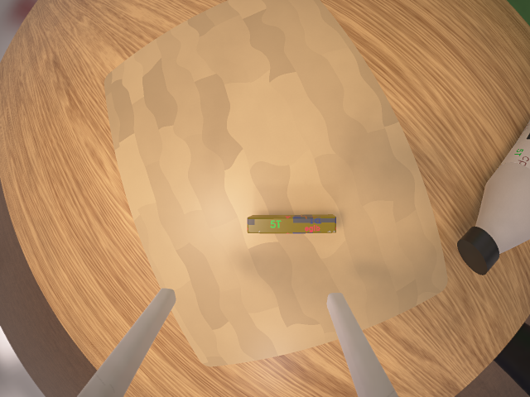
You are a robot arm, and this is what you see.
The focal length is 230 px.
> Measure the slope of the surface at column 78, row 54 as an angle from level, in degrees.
0
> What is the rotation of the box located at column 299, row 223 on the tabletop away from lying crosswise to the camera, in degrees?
1
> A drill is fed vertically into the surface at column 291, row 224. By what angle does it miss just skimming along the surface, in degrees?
90
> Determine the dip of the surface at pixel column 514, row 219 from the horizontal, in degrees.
32
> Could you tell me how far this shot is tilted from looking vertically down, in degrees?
9
